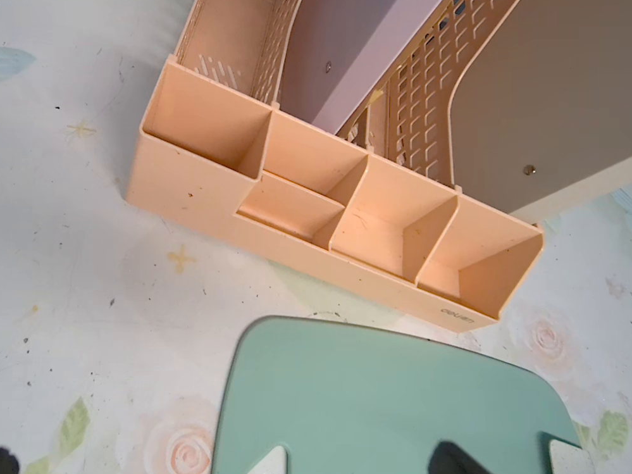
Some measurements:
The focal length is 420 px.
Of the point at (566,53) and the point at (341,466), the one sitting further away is the point at (566,53).
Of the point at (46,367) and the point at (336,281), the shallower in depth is the point at (46,367).
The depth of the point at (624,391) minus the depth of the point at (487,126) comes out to 93 millimetres.
